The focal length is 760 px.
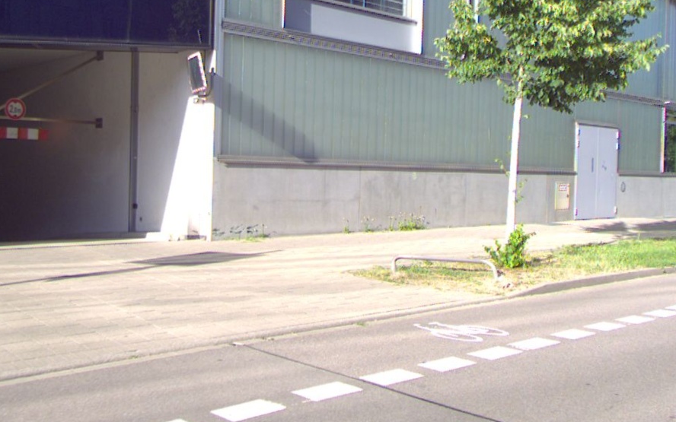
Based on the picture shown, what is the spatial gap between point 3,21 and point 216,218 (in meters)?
4.82

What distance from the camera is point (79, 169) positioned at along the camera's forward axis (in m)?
16.4

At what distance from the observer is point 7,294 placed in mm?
7882

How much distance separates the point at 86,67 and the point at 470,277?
9.73 metres

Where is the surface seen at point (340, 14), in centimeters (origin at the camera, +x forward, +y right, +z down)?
(1541, 4, -389)

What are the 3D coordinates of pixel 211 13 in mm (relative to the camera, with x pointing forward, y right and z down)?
(12947, -2235, -3331)

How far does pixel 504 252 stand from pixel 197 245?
16.3 ft

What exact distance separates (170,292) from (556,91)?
25.0 ft

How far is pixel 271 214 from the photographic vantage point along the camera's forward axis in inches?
559

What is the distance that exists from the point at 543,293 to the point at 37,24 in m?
8.13

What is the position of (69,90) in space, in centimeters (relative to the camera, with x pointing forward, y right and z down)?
(1675, -618, -264)

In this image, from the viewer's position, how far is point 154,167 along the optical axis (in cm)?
1412

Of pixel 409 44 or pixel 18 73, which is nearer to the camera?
pixel 409 44

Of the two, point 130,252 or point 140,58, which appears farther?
point 140,58

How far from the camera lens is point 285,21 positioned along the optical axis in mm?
14398

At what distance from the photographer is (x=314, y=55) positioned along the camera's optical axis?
15.0 metres

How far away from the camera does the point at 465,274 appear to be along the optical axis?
1138 centimetres

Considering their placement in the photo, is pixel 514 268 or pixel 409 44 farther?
pixel 409 44

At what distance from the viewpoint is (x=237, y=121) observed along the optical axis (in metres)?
13.7

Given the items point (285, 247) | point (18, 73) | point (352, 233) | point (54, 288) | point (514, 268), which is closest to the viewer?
point (54, 288)

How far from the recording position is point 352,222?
1579cm

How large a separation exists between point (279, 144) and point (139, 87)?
2.96m

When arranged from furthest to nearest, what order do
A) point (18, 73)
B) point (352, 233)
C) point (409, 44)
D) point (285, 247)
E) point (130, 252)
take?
1. point (18, 73)
2. point (409, 44)
3. point (352, 233)
4. point (285, 247)
5. point (130, 252)
